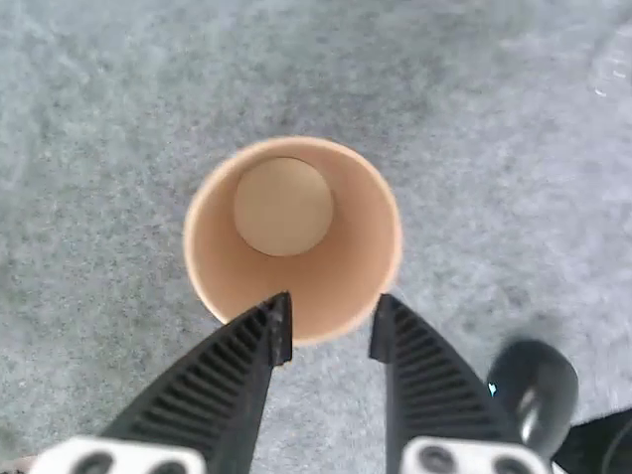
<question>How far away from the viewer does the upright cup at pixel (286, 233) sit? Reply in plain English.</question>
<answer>The estimated depth of the upright cup at pixel (286, 233) from the camera is 23.8 cm.</answer>
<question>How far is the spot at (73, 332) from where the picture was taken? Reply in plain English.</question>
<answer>The distance between the camera and the spot at (73, 332) comes out to 23.8 cm.</answer>
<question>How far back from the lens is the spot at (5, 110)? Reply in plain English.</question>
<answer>The photo places the spot at (5, 110) at a depth of 21.2 cm.</answer>
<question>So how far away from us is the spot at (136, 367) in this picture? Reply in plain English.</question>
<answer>The z-distance from the camera to the spot at (136, 367) is 24.8 cm.</answer>
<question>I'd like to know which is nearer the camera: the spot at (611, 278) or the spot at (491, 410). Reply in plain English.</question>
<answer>When the spot at (611, 278) and the spot at (491, 410) are compared by distance to the camera, the closer is the spot at (491, 410).</answer>
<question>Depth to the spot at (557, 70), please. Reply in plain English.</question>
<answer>From where the picture was taken, the spot at (557, 70) is about 24.7 cm away.</answer>
